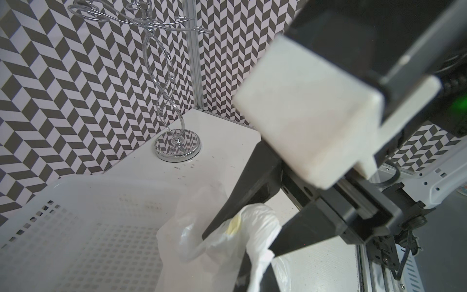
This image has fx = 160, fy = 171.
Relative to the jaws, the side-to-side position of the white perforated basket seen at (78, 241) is 351 millimetres to the left.
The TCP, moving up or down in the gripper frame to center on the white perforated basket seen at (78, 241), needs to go 221 millimetres down.
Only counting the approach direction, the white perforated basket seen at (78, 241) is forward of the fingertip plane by 166 millimetres.
